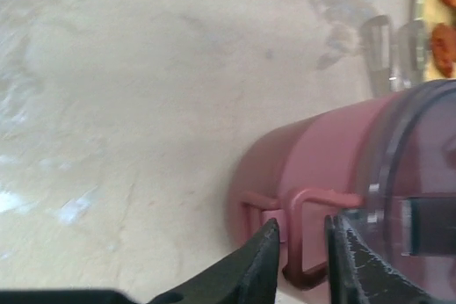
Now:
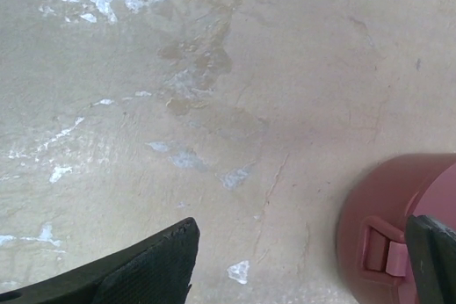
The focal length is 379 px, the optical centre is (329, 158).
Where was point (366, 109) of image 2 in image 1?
[220, 108]
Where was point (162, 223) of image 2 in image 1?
out of view
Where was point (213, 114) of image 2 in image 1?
[29, 143]
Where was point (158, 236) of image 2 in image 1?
on the gripper
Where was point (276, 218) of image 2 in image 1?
[136, 243]
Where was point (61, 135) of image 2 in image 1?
out of view
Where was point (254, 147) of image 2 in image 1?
[92, 171]
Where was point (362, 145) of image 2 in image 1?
[222, 146]
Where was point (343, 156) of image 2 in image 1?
[204, 162]
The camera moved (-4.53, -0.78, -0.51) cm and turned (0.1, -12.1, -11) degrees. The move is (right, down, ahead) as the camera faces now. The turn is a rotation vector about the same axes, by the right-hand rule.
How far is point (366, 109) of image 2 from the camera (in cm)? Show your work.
Same point in image 1: (220, 108)
Lens distortion: small
With the camera's turn undone = (220, 108) rotated by (-0.1, 12.1, 11) degrees = (313, 99)
Shift in x = 313 - 366 = -53 px
Pixels from centre = 313 - 329 = -16 px
Depth = (focal length * move right - pixels from centre * move ahead) / shift = (379 * (-4.53) - (-16) * (-0.51)) / (-53) = (-1716.87 - 8.16) / (-53) = -1725.03 / (-53) = 32.5 cm
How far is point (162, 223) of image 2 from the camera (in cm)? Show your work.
Same point in image 1: out of view, so can't triangulate
Depth: about 25.5 cm
